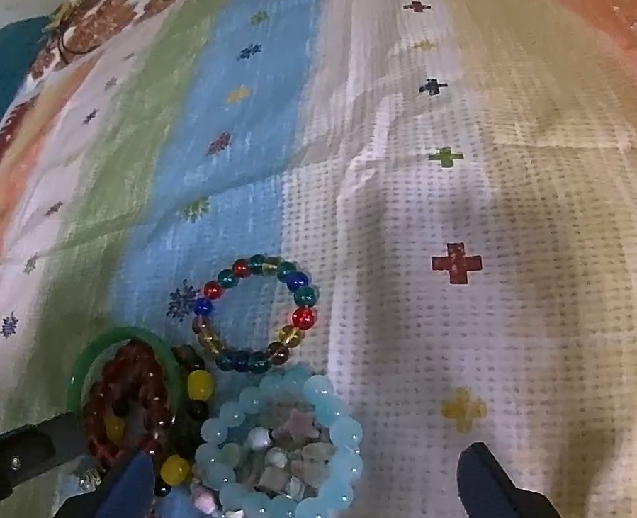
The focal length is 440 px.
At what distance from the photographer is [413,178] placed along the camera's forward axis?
0.20 meters

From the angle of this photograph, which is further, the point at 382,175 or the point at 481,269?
the point at 382,175

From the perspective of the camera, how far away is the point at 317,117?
0.25 m

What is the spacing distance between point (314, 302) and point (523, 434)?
100 millimetres

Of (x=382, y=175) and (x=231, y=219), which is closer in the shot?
(x=382, y=175)

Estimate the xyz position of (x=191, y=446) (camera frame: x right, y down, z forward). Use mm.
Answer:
(-56, 80, 172)

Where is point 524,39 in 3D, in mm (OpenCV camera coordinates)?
(129, -147, 233)

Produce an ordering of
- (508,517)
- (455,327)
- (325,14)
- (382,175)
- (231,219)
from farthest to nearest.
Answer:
(325,14), (231,219), (382,175), (455,327), (508,517)

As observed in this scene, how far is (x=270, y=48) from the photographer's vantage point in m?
0.33

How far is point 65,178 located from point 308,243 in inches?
11.50

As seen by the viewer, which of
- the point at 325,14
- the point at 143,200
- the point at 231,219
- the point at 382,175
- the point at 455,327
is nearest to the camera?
the point at 455,327

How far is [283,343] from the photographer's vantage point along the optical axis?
178 mm

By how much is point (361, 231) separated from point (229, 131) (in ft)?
0.46

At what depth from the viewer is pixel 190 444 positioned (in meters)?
0.17

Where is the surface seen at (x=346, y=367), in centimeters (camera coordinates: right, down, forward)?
(1.1, 4.2, 16.5)

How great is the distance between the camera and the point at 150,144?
1.059 feet

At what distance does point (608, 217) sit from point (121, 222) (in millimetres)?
288

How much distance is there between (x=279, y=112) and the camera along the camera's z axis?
27.2 centimetres

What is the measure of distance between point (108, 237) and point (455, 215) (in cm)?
23.0

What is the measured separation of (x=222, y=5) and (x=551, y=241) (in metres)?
0.45

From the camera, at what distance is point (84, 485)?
18.5cm

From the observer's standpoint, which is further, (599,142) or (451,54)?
(451,54)

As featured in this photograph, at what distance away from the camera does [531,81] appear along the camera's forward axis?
21.0cm
